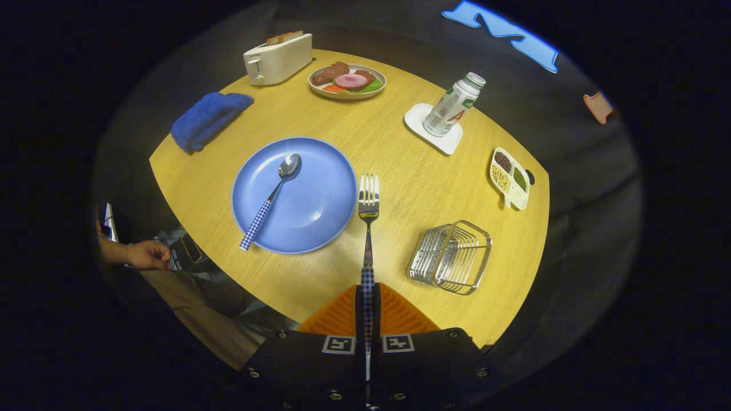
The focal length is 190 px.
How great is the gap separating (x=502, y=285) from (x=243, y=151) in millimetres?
632

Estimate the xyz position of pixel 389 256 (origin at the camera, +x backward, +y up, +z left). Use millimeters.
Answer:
(-291, -80, -33)

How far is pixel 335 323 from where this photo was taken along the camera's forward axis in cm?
8.4

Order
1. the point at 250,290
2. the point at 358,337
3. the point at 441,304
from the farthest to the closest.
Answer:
1. the point at 441,304
2. the point at 250,290
3. the point at 358,337

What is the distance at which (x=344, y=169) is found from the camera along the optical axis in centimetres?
29.7

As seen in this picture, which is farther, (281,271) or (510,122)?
(510,122)

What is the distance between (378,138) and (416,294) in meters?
0.34

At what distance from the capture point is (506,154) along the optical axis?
1.288ft

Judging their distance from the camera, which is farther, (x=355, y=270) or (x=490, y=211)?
(x=490, y=211)

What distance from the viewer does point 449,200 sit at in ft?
1.11

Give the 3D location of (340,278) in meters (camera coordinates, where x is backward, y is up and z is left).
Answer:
(-0.268, -0.116, 0.044)

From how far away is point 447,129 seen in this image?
0.34 metres

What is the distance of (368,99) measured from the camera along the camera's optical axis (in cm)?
37.4

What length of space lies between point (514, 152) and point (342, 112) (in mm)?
531

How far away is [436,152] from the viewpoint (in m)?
0.36

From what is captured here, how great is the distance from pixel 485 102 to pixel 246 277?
0.82 meters

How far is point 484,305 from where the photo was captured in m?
0.29

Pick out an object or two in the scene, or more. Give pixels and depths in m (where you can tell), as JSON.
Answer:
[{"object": "holder", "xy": [451, 257], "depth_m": 0.303}, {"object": "spoon", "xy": [273, 197], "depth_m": 0.263}, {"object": "plate", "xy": [320, 171], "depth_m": 0.300}, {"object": "fork", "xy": [368, 228]}]
